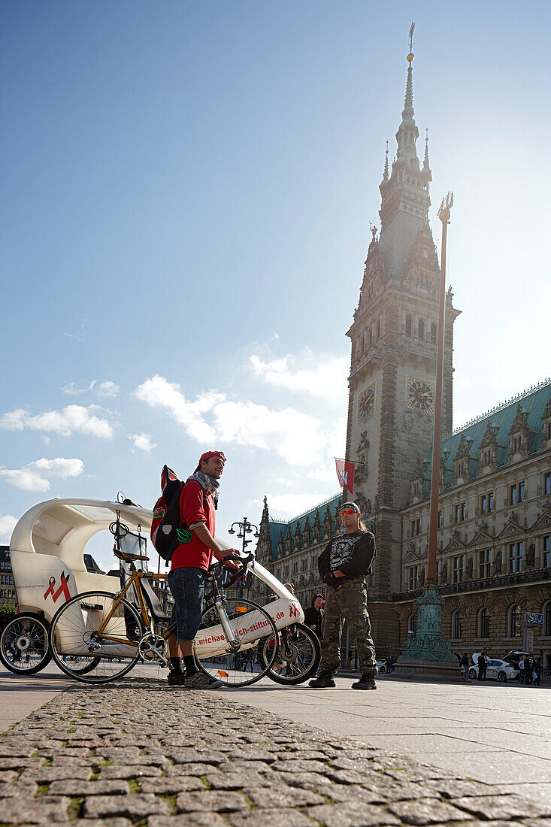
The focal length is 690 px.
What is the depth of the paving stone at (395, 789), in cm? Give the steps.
Edges: (366, 782), (438, 797)
Physical size ≈ 20.3 cm
Size in pixels = √((438 - 366)² + (797 - 782)²) = 74 px
Distance = focal length × physical size / size in pixels = 690 × 20.3 / 74 = 189.3 cm
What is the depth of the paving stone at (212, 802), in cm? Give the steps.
Edges: (176, 801), (245, 801)
Physical size ≈ 17.5 cm
Size in pixels = 245 - 176 = 69 px
Distance = focal length × physical size / size in pixels = 690 × 17.5 / 69 = 175.0 cm
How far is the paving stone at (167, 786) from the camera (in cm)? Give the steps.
Edges: (140, 786), (204, 784)
Physical size ≈ 17.5 cm
Size in pixels = √((204 - 140)² + (786 - 784)²) = 64 px
Distance = focal length × physical size / size in pixels = 690 × 17.5 / 64 = 188.7 cm
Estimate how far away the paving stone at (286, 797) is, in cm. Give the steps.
Edges: (249, 797), (321, 795)
Physical size ≈ 18.8 cm
Size in pixels = √((321 - 249)² + (797 - 795)²) = 72 px
Distance = focal length × physical size / size in pixels = 690 × 18.8 / 72 = 180.2 cm
